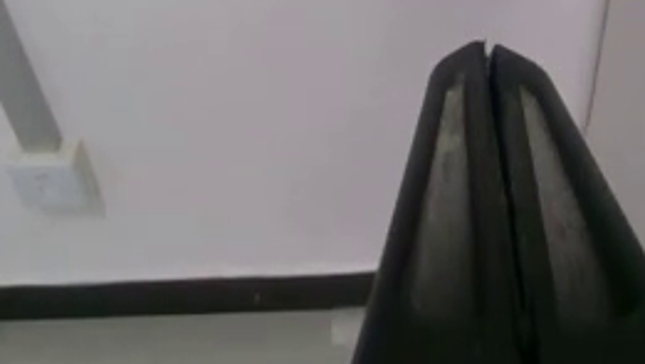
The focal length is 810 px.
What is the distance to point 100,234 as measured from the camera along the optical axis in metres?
0.840

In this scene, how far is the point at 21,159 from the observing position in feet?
2.434

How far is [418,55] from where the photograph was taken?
2.191 feet

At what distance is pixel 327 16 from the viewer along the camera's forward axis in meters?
0.646

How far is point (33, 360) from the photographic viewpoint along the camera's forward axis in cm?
91.3

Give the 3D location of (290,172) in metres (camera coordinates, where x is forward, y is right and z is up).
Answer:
(0.772, -0.030, 0.011)

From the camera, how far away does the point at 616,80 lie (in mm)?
606

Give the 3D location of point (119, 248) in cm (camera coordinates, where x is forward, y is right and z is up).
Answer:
(85.5, -20.4, -6.5)

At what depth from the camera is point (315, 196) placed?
79.6 cm

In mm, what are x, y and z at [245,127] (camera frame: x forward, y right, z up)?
(732, -68, 50)

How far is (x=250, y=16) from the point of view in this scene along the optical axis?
25.53 inches

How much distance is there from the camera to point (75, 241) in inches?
33.35
